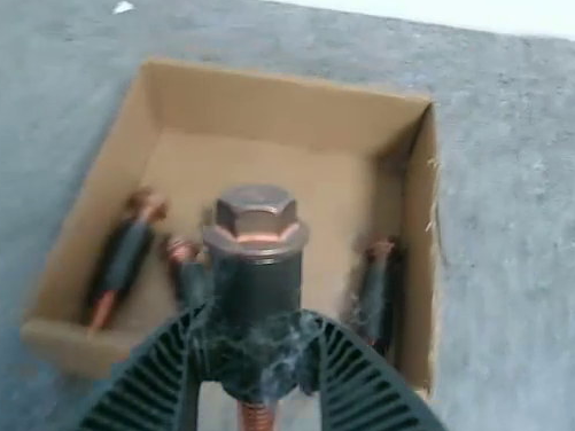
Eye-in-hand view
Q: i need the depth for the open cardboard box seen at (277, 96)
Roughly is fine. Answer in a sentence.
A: Looking through the camera, the open cardboard box seen at (277, 96) is about 28 cm away.
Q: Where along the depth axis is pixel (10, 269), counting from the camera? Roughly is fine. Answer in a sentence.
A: From the viewpoint of this photo, pixel (10, 269) is 26 cm away.
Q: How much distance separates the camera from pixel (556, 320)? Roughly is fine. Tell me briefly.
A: The camera is separated from pixel (556, 320) by 26 cm.
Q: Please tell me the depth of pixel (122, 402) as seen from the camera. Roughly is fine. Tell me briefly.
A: Looking through the camera, pixel (122, 402) is about 9 cm away.
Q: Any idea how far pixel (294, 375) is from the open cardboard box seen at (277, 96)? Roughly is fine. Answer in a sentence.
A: A string stretched from pixel (294, 375) to the open cardboard box seen at (277, 96) would measure 20 cm.
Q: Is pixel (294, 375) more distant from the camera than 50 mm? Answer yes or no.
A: yes
